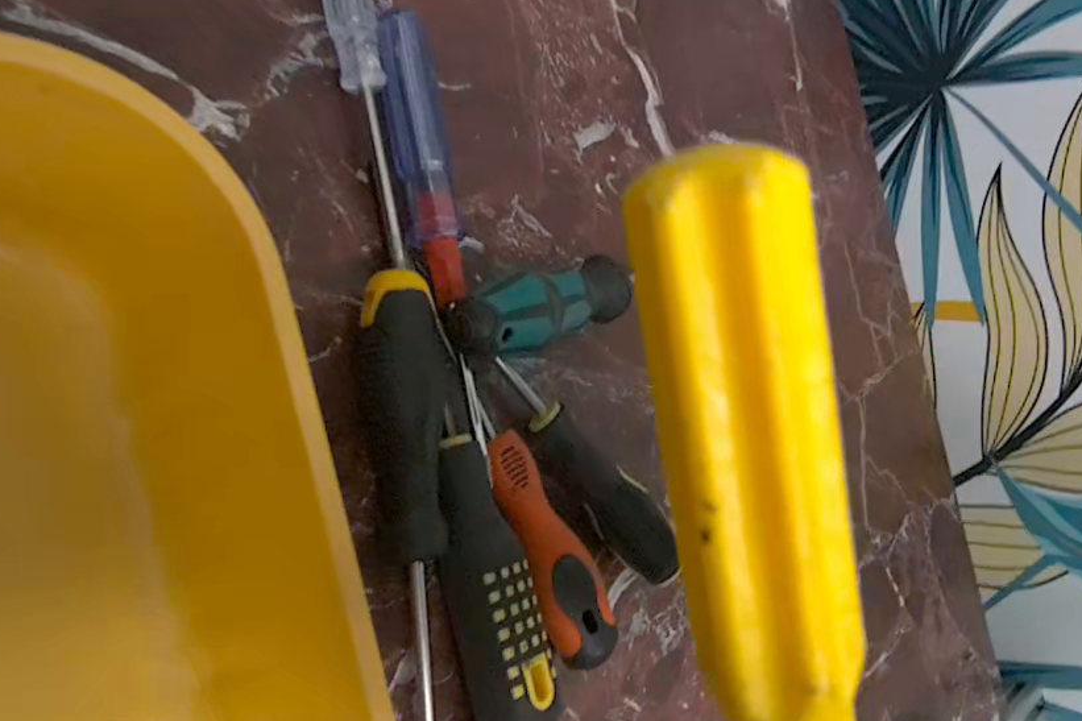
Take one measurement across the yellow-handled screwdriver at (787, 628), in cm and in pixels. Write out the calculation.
True size: about 1.6 cm
Edges: (694, 640), (862, 619)
Size in pixels = sqrt((862 - 694)^2 + (640 - 619)^2) = 169 px
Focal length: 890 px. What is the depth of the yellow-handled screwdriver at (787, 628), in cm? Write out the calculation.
Depth = focal length * true size / size in pixels = 890 * 1.6 / 169 = 8.4 cm
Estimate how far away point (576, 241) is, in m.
0.40
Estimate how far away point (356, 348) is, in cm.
29.2
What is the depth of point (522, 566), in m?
0.29
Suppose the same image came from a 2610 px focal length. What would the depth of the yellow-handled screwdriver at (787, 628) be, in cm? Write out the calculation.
Depth = focal length * true size / size in pixels = 2610 * 1.6 / 169 = 24.7 cm
